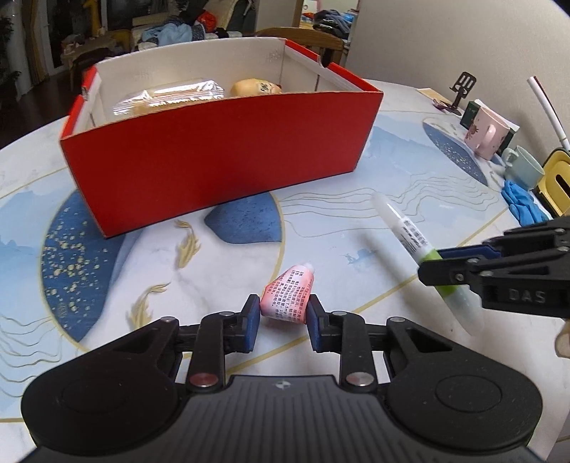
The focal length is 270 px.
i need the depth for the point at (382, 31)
around 76.8 cm
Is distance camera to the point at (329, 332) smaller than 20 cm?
yes
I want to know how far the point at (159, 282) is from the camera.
around 19.1 cm
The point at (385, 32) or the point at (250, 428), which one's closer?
the point at (250, 428)
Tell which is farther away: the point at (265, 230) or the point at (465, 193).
the point at (465, 193)
